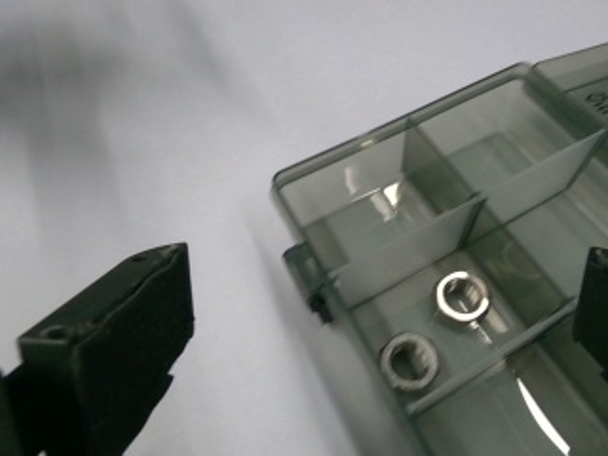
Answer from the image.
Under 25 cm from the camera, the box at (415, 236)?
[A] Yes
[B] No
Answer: [A] Yes
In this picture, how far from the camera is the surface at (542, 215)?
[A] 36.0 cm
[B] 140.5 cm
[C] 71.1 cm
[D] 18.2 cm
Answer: [D] 18.2 cm
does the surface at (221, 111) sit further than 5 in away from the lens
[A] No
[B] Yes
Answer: [B] Yes
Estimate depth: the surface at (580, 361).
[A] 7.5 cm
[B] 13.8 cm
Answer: [B] 13.8 cm
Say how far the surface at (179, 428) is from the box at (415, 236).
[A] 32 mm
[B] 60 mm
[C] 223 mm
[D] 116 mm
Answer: [D] 116 mm
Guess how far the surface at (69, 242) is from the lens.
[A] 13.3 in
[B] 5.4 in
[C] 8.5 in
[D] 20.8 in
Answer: [C] 8.5 in
